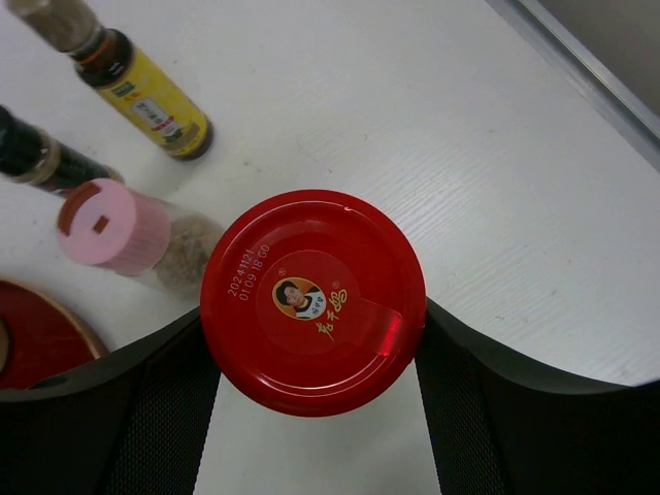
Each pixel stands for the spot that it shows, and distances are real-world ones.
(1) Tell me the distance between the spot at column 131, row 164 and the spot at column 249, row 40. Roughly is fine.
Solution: about 6 in
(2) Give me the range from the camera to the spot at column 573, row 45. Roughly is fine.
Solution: about 12 in
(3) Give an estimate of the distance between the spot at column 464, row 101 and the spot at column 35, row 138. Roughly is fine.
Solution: about 12 in
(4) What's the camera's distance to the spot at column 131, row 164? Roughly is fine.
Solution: about 13 in
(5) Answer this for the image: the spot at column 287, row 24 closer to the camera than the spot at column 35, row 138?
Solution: no
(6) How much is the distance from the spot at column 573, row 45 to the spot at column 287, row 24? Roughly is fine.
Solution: about 9 in
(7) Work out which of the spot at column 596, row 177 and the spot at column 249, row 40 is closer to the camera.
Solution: the spot at column 596, row 177
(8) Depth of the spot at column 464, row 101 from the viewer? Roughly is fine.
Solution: about 12 in
